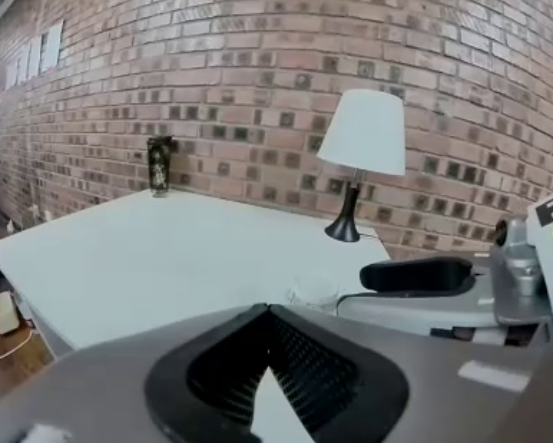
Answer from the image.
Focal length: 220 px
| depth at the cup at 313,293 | 8.9 in |
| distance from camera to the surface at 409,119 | 21.6 in |
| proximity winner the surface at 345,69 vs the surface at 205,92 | The surface at 345,69 |
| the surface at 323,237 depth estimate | 22.6 in |
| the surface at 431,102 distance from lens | 20.3 in |
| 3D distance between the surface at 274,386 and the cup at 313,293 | 4.2 in |
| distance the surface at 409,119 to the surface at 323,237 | 17.2 in |
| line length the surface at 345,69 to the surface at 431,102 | 11.0 in |
